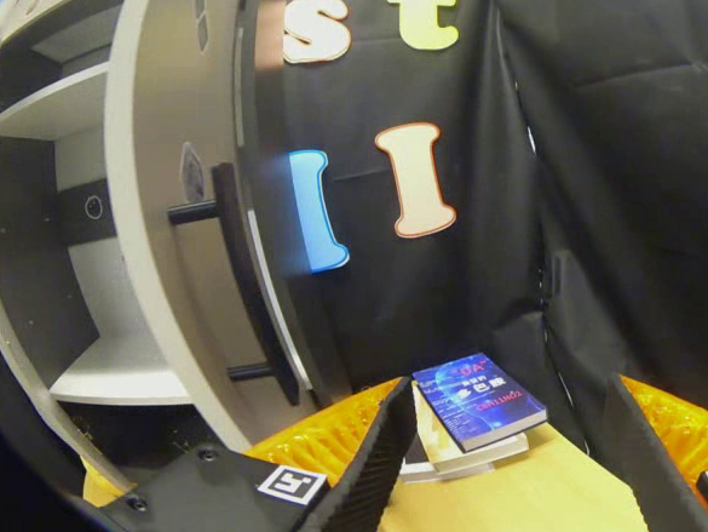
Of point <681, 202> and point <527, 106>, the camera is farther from point <527, 106>.
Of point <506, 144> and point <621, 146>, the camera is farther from point <506, 144>.
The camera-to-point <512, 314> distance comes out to 102.6 cm.
